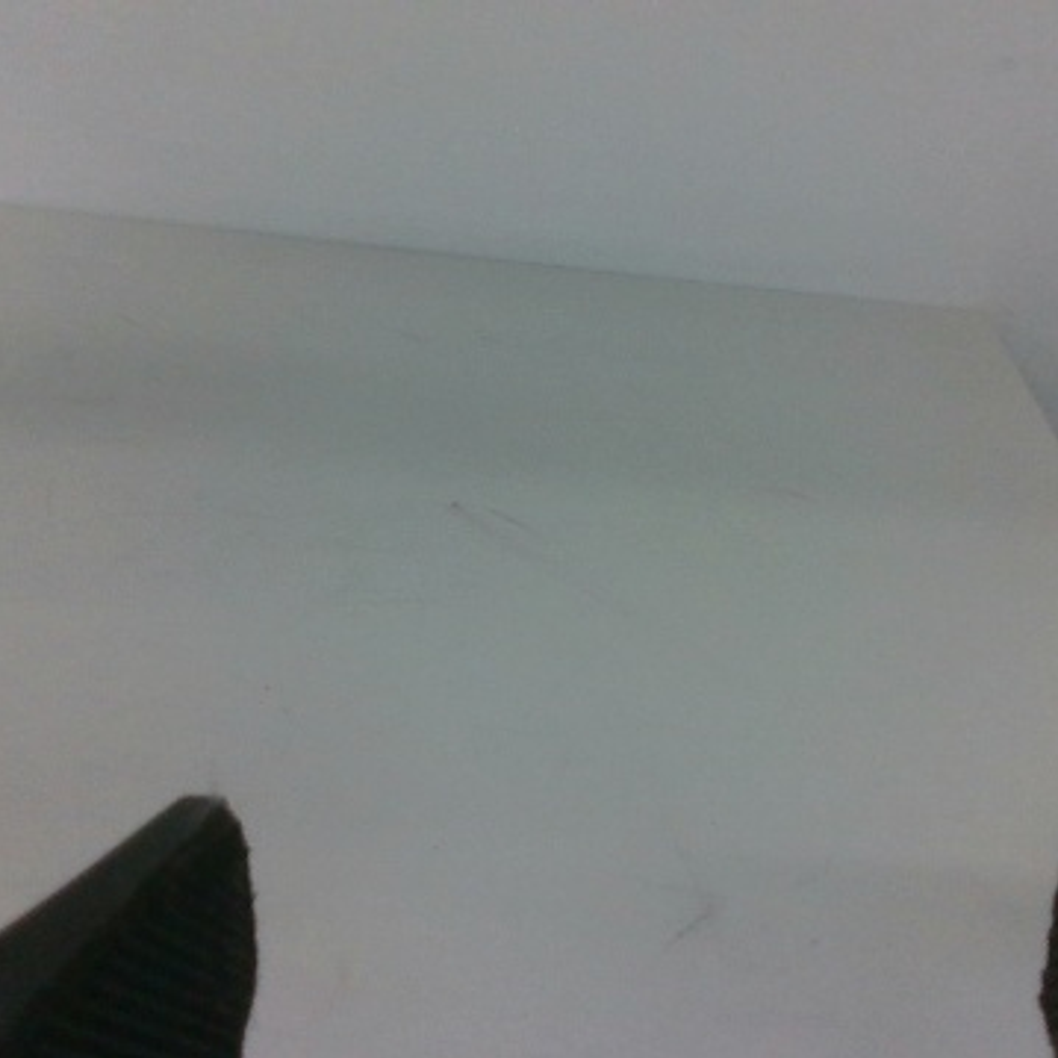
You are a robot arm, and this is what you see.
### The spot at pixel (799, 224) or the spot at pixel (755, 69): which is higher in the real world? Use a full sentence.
Of the spot at pixel (799, 224) and the spot at pixel (755, 69), the spot at pixel (755, 69) is higher.

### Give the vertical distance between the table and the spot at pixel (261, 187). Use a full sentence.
The spot at pixel (261, 187) is 2.3 centimeters above the table.

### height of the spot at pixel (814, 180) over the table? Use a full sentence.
The spot at pixel (814, 180) is 5.5 centimeters above the table.

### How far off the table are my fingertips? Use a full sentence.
To bring its tips level with the table, the hand must descend 13.6 centimeters.

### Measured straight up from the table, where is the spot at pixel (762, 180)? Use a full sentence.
Measured up from the table, the spot at pixel (762, 180) is at 5.2 centimeters.

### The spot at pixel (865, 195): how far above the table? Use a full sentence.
The spot at pixel (865, 195) is 5.0 centimeters above the table.

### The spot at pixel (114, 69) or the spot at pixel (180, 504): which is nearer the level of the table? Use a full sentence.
The one that's lower is the spot at pixel (180, 504).

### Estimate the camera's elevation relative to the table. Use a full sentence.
The camera is 22.4 centimeters above the table.

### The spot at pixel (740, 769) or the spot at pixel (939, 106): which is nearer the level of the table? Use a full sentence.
The one that's lower is the spot at pixel (740, 769).

